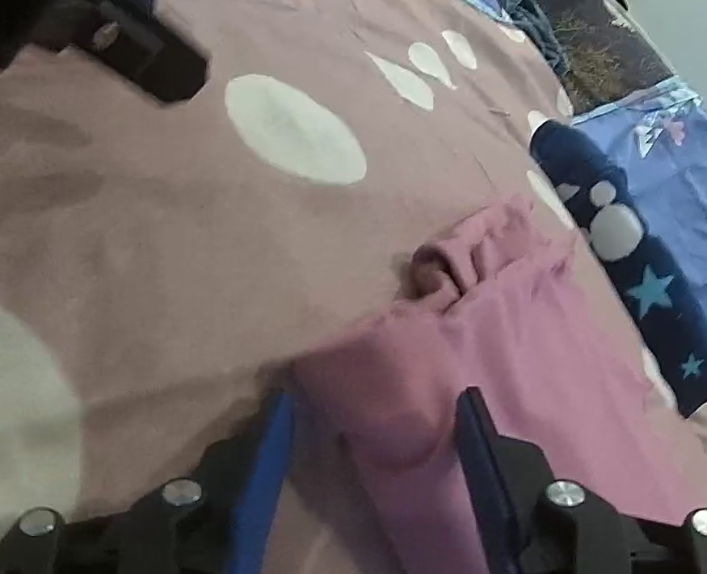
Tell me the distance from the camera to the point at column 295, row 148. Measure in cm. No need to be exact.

19 cm

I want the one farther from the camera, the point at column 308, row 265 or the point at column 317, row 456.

The point at column 308, row 265

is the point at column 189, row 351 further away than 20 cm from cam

No

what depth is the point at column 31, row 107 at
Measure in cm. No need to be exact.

11 cm

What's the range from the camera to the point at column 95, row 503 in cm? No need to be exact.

8 cm

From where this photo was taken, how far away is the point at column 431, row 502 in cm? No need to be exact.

11 cm

